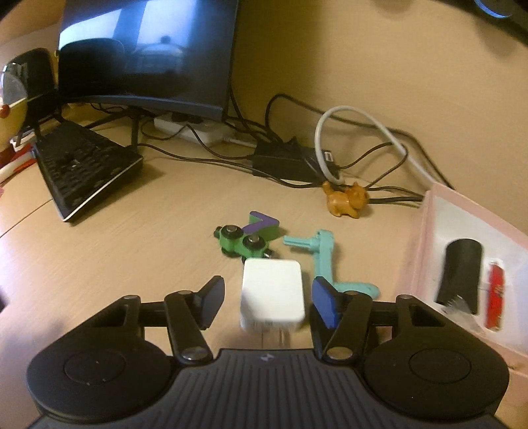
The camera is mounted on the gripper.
Would lifting the orange toy animal straight up in the picture leave it on the right side of the image?
(A) yes
(B) no
Answer: A
Mirror this picture across its vertical midline: is the orange toy animal now left or right of centre?
(A) left
(B) right
Answer: A
If the white power strip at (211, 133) slid steadily leftward across the picture while the teal plastic crank stayed put, would their side-to-side gap shrink at first?
(A) no
(B) yes
Answer: A
Would the lens need a shorter focus distance for the white power strip than for the white charger block at (272, 300)?
(A) no
(B) yes
Answer: A
If the image is covered over from the bottom upward, is the orange toy animal hidden before the white charger block at (272, 300)?
(A) no
(B) yes
Answer: A
If this photo were rotated 90 degrees counterclockwise, would the white power strip be below or above the teal plastic crank?
(A) above
(B) below
Answer: B
